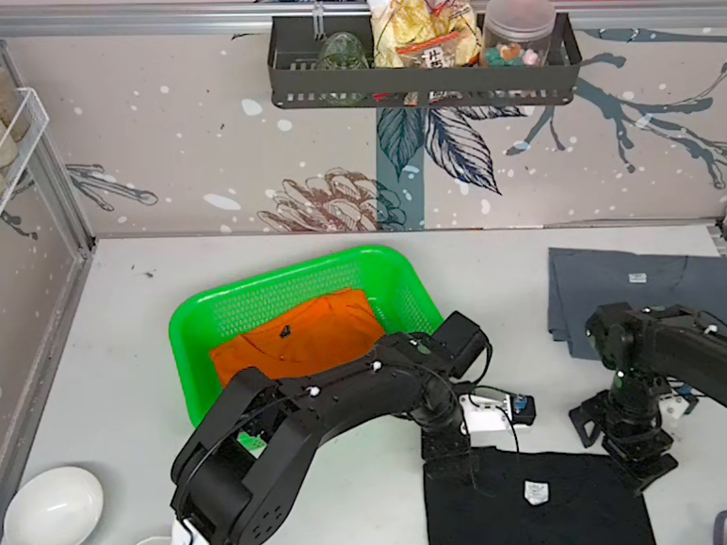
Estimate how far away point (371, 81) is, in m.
0.892
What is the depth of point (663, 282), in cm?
114.0
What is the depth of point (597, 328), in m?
0.862
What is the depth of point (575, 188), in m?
1.242
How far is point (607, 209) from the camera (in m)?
1.284
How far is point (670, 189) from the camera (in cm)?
124.5
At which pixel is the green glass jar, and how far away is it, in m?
(342, 48), 0.915 m
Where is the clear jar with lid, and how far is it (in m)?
(520, 22), 0.839 m
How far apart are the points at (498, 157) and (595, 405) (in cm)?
50.2
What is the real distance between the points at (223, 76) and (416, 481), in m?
0.660
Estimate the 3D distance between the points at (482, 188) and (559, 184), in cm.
13.9
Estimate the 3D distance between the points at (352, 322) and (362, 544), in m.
0.337
